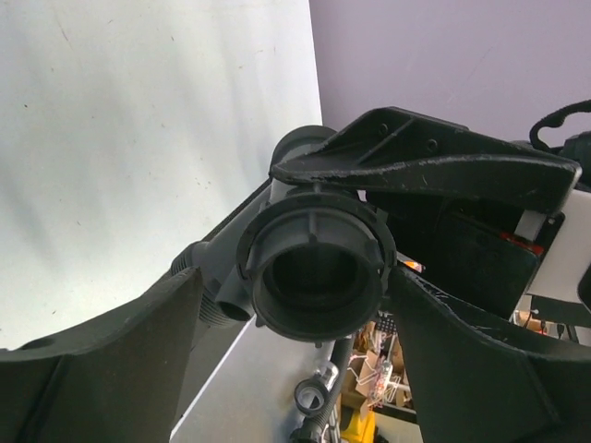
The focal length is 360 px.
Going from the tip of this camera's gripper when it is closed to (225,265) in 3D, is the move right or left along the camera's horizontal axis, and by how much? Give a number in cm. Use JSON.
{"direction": "left", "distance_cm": 3.9}

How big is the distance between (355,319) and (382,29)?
696mm

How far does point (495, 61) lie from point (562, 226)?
1.969 ft

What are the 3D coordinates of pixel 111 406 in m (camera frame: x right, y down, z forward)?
(-0.039, 0.038, 0.075)

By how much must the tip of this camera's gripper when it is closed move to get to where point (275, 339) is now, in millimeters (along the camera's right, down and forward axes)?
(-36, 175, 461)

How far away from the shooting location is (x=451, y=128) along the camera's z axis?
0.168 meters

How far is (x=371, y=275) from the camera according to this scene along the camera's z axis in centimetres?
13.5

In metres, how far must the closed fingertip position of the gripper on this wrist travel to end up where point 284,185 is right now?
0.038

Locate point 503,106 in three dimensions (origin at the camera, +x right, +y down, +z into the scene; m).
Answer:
(0.385, -0.223, 0.668)

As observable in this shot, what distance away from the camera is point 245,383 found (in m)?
0.525

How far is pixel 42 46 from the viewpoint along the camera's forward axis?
243mm

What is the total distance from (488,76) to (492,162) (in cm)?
62.2

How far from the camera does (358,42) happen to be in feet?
2.343

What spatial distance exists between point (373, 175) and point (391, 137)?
1.25 inches

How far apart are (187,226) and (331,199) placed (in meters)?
0.289

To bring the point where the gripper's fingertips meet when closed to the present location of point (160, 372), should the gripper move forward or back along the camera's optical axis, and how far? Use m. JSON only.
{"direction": "back", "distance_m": 0.049}

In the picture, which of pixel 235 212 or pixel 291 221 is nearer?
pixel 291 221

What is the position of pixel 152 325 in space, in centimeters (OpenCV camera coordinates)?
(-3.9, 2.7, 9.6)

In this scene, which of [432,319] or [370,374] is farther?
[370,374]

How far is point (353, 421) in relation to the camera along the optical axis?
3.452 metres

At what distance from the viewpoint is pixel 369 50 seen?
71.3 cm

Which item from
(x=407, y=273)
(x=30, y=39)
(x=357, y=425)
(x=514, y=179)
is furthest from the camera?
(x=357, y=425)

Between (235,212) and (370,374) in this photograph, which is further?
(370,374)

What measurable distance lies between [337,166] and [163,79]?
10.35 inches

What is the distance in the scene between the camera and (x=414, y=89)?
2.346 feet

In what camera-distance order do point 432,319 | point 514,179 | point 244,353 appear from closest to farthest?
point 432,319, point 514,179, point 244,353

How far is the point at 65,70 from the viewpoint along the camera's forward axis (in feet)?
0.844
